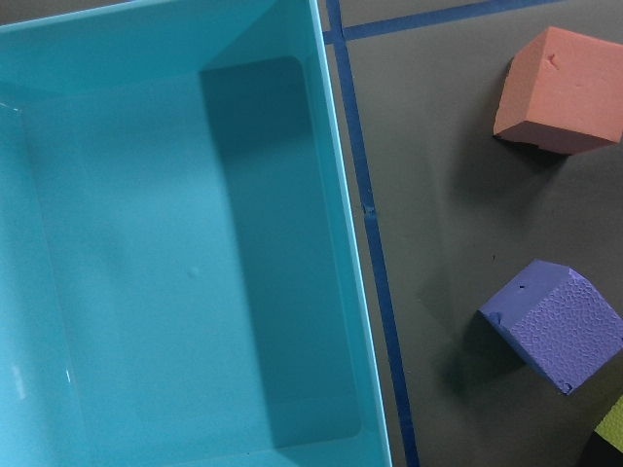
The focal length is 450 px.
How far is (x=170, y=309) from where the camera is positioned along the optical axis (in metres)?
0.356

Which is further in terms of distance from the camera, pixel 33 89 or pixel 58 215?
pixel 58 215

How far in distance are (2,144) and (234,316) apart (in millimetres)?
211

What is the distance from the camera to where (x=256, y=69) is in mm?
343

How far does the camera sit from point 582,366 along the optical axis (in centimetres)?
29.9

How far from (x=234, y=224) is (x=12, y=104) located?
0.614 ft

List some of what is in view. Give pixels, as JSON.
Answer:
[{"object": "teal tray", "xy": [336, 195]}]

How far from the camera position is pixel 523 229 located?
0.349 m

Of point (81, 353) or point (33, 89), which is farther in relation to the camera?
point (81, 353)

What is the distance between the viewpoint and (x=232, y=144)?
0.347m

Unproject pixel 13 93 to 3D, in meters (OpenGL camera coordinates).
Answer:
(-0.216, 0.103, -0.326)

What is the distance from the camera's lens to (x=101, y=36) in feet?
0.884

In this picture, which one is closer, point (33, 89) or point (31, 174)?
point (33, 89)

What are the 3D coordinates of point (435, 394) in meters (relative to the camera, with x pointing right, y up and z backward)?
(0.098, -0.126, -0.359)

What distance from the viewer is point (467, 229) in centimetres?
35.0

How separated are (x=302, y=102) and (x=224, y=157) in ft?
0.238

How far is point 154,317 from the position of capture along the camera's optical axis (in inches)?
14.03

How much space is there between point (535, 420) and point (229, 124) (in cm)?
33.5
